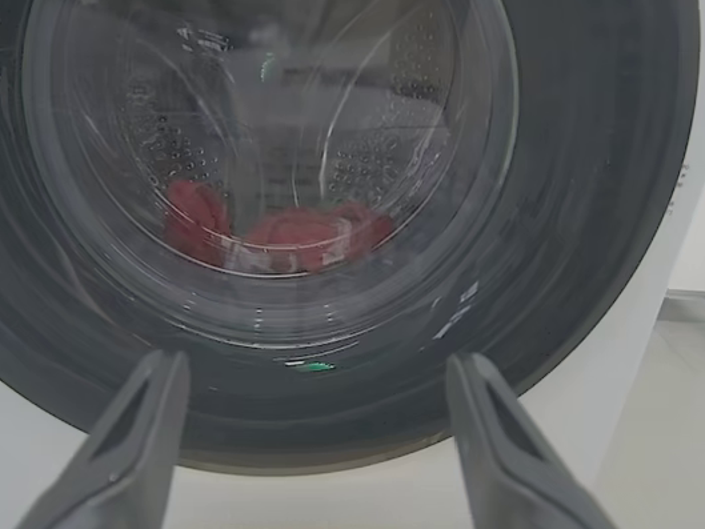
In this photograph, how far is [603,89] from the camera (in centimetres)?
35.5

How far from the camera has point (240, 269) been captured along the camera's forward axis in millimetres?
497

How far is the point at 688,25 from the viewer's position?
330 millimetres

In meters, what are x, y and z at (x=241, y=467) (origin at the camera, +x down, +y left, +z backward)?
(0.136, 0.074, -0.435)

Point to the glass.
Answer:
[273,235]

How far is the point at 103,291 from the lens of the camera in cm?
40.2

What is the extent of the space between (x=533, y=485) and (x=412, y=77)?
0.367 meters

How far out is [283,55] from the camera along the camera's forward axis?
41.2cm

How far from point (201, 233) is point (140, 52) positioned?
0.481 feet

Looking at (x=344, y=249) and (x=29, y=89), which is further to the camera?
(x=344, y=249)

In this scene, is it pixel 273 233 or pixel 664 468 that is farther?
pixel 664 468

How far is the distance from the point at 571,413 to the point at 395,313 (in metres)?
0.165

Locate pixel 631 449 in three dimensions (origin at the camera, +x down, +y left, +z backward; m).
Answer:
(0.238, -0.354, -0.846)

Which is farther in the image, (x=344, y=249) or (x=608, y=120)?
(x=344, y=249)

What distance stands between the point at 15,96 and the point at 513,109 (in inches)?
11.15

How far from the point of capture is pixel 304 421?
1.391 ft

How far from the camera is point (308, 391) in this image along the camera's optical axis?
0.421 meters

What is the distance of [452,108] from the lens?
0.412 m
